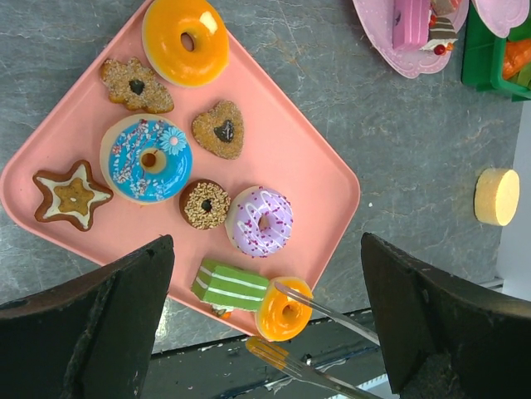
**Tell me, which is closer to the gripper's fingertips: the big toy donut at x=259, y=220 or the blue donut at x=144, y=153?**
The blue donut

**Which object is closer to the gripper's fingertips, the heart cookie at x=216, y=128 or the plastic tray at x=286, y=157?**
The heart cookie

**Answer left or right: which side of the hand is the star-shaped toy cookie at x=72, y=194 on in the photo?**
Left

